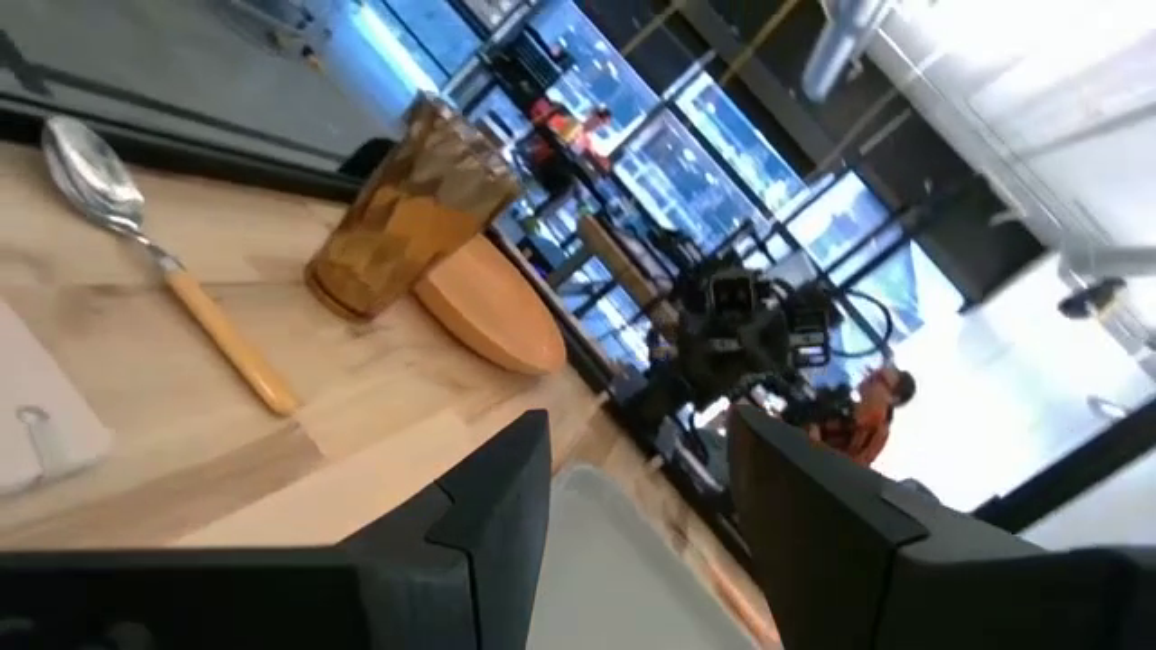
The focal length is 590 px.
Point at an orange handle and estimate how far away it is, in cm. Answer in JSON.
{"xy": [242, 354], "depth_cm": 31.3}
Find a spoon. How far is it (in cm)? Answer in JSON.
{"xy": [85, 168], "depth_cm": 29.8}
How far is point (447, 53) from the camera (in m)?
4.407
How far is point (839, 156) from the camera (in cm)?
431.3
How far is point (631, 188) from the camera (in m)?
4.399
